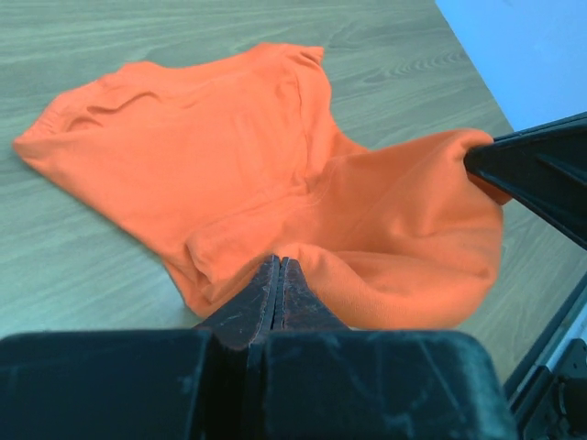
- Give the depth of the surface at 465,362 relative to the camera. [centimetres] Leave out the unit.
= 3.2
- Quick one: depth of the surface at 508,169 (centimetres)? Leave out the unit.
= 18.9
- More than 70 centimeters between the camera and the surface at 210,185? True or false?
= false
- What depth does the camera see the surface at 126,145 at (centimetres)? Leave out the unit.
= 28.9
